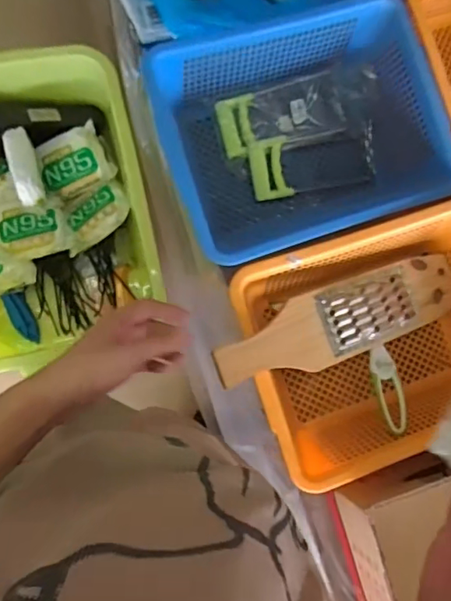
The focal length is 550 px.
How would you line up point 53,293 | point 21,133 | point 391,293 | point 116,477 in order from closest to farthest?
point 116,477 → point 391,293 → point 21,133 → point 53,293

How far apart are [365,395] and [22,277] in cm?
67.4

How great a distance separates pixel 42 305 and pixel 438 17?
0.911 metres

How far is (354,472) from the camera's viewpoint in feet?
2.206

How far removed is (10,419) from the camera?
426mm

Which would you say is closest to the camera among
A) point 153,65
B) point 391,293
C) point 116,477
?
point 116,477

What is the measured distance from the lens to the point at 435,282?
77.8 cm

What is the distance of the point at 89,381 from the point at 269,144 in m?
0.470

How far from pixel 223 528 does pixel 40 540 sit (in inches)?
4.61

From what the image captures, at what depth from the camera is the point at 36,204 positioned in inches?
37.59

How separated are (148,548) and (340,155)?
0.661 meters

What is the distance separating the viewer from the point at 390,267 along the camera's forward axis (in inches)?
29.80

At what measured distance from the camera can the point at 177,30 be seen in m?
0.734

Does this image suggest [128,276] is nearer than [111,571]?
No

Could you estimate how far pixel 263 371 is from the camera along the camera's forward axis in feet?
2.150

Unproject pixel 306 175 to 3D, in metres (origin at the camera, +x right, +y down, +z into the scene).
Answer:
(0.121, -0.186, 0.814)

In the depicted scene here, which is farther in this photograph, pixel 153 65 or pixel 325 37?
pixel 325 37

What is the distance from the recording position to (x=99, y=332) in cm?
47.6

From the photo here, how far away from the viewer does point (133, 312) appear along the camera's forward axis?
52.3 centimetres

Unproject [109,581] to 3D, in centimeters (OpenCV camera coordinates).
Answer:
(-5.9, 14.2, 27.4)

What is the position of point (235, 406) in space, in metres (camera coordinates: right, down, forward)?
(0.021, 0.224, 1.149)

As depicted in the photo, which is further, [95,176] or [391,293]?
[95,176]

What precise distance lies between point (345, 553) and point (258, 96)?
0.658 m
